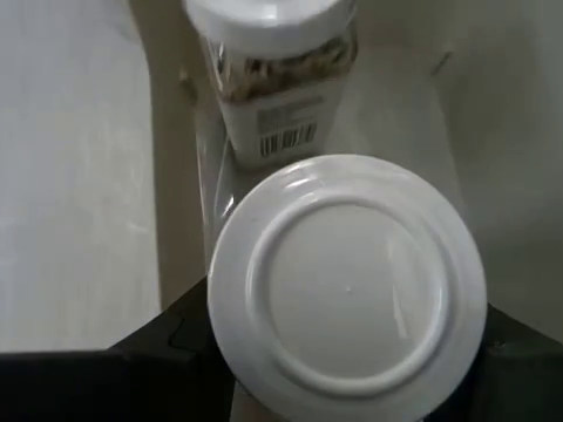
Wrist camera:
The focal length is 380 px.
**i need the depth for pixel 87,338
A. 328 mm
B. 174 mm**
B.

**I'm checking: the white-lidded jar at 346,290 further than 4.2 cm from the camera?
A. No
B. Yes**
B.

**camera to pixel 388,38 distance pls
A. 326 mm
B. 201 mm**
B.

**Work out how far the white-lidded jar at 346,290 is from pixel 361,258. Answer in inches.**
0.2 in

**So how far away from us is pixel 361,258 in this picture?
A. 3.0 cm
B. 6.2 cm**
B.

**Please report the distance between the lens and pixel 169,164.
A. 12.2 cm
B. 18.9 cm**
B.

